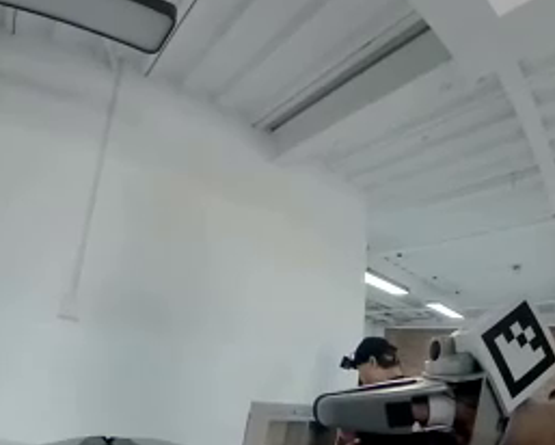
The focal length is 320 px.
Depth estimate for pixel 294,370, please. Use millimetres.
Looks like 1835 millimetres.
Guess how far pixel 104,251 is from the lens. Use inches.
The depth is 47.7 inches.
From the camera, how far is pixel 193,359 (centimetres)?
About 138.3 centimetres.
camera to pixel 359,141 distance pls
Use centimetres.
That's 221.7 centimetres.
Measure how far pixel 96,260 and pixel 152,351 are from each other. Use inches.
About 18.4 inches.
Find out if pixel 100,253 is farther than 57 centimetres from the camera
Yes.
